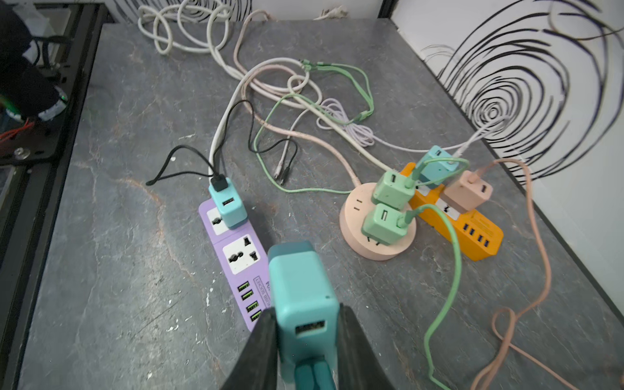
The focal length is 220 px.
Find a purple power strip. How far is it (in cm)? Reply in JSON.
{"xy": [239, 249], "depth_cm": 25.6}
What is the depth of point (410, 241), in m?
0.287
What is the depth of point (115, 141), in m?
0.338
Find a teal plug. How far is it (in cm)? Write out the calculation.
Pixel: (304, 299)
Edges: (276, 314), (339, 306)
Apparent size = √((339 − 276)² + (314 − 306)²) = 64 px
Actual size ≈ 2.3 cm
Distance = focal length × actual size / apparent size = 220 × 2.3 / 64 = 7.9 cm
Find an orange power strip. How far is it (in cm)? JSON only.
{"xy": [479, 234], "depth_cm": 30.4}
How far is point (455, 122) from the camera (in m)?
0.451
